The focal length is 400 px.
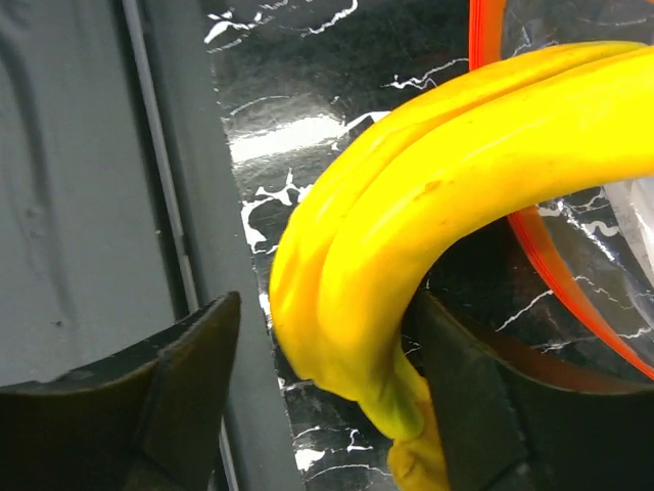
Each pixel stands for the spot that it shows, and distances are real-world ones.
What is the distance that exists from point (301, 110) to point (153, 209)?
0.080 m

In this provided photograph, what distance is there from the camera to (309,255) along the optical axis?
116mm

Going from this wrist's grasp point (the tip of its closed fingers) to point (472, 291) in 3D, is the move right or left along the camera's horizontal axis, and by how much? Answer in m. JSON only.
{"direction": "right", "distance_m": 0.060}

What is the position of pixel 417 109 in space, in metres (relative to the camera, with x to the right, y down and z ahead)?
(0.023, -0.038, 0.108)

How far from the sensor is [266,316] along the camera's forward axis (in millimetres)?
177

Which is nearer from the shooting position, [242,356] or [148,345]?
[148,345]

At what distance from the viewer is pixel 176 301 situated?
18.2 centimetres

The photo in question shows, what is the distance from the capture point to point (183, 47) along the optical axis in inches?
6.98

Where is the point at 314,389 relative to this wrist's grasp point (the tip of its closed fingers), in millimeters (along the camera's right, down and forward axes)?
(-6, 41, 25)

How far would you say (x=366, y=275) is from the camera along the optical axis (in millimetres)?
105

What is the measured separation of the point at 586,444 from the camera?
0.175 feet

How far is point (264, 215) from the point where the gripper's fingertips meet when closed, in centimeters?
5.1

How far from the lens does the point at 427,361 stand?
12.8cm

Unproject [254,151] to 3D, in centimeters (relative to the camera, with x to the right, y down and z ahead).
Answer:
(-3.3, -4.3, 17.4)

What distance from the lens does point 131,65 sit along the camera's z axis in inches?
7.14

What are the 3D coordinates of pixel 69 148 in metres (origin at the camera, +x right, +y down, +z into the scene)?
(-0.121, -0.047, 0.184)

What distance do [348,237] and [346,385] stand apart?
52 mm

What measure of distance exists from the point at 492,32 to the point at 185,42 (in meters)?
0.128

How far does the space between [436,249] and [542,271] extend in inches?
3.01

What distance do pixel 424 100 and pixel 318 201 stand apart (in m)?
0.040

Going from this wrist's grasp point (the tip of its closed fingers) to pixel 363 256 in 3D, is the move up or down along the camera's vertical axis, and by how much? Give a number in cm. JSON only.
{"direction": "up", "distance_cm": 1.8}

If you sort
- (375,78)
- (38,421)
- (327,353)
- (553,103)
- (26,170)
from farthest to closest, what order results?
(26,170) → (375,78) → (327,353) → (553,103) → (38,421)

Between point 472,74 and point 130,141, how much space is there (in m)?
0.149

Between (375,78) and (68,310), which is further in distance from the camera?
(68,310)

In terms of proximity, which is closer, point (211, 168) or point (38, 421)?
point (38, 421)

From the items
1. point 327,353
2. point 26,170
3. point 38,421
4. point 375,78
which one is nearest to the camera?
point 38,421

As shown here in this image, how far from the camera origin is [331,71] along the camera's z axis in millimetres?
168
